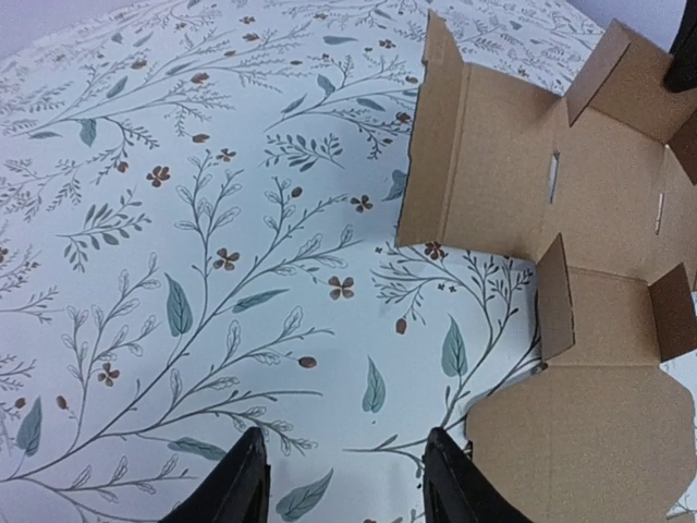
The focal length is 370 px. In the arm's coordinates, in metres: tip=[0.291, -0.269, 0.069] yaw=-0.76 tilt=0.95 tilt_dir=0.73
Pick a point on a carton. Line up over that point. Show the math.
Carton: at (572, 184)
Spot straight below the gripper: (330, 447)
Offset right in the image ≈ 0.135 m
Offset up in the image ≈ 0.128 m
Image right, in the arm's axes = (cos(yaw), sin(yaw)) = (cos(-0.76), sin(-0.76)) = (0.725, -0.689)
Image up, in the arm's axes = (-sin(yaw), cos(yaw)) = (0.689, 0.725)
Move = offset right × image right + offset up × image up = 0.135 × (0.725, -0.689) + 0.128 × (0.689, 0.725) = (0.186, 0.000) m
Goal = tip + move = (0.291, -0.269) + (0.186, 0.000) = (0.477, -0.269) m
Distance to move = √(0.186² + 0.000²) = 0.186 m
Lined up already (within 0.02 m)? 0.186 ≥ 0.02, so no
